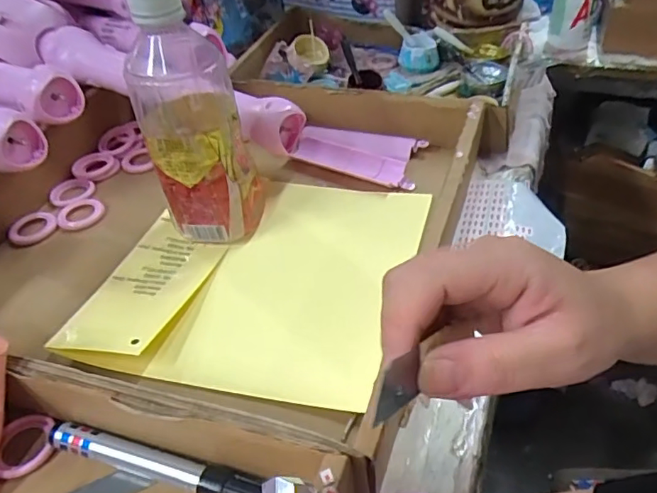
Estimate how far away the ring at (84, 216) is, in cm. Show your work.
Opposite edges: (57, 222), (105, 206)
Real size ≈ 4.4 cm
Size in the image = √((105 - 57)² + (222 - 206)²) = 51 px
Focal length ≈ 540 px
Depth = focal length × real size / size in the image = 540 × 4.4 / 51 = 46.6 cm
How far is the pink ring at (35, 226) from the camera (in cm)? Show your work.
Opposite edges: (9, 242), (55, 215)
Real size ≈ 4.5 cm
Size in the image = √((55 - 9)² + (242 - 215)²) = 53 px
Depth = focal length × real size / size in the image = 540 × 4.5 / 53 = 45.8 cm
